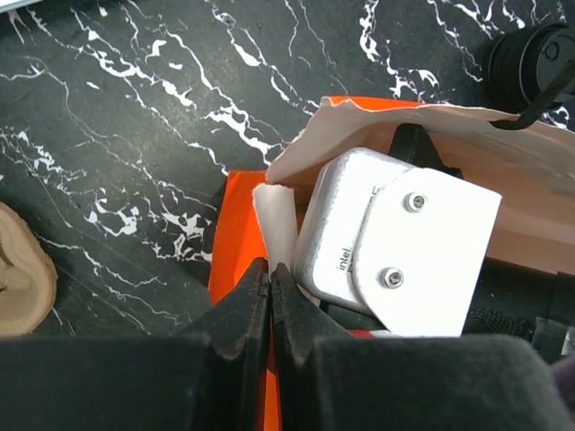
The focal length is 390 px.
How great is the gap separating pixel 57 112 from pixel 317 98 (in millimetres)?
227

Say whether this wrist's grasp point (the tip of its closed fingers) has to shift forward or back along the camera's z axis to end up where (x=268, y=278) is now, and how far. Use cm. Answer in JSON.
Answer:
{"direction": "back", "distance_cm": 3.0}

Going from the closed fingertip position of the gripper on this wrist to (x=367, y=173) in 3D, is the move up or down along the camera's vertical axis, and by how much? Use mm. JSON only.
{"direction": "up", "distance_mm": 29}

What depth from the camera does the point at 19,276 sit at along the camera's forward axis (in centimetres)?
29.0

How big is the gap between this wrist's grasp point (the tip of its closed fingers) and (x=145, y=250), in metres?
0.222

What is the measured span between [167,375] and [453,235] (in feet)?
0.275

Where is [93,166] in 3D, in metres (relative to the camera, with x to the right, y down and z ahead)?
(-0.161, -0.041, 0.317)

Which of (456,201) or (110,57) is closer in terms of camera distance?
(456,201)

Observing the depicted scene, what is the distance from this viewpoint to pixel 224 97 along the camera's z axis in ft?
1.138

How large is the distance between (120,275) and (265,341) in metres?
0.288

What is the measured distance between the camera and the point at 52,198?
0.309 metres

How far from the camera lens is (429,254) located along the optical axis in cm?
9.7

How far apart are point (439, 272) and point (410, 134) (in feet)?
0.219

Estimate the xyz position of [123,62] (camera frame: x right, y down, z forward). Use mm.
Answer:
(-136, -127, 317)

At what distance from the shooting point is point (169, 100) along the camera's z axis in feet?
1.089

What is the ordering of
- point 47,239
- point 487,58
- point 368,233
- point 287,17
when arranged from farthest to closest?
1. point 487,58
2. point 287,17
3. point 47,239
4. point 368,233

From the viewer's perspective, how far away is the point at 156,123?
330mm

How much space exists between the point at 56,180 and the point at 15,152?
3.6cm

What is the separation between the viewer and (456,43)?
422mm

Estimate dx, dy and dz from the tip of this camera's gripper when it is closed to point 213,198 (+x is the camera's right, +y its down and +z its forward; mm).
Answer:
(-61, -34, 204)

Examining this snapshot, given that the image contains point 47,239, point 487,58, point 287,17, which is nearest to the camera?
point 47,239

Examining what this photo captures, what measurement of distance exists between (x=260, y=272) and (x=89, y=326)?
0.272m

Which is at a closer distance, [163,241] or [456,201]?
[456,201]

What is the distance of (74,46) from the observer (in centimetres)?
30.4

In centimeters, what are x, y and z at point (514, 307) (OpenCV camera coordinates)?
(8.3, 3.4, 14.3)

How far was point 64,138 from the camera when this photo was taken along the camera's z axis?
308 millimetres

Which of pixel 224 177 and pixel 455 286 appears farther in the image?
pixel 224 177
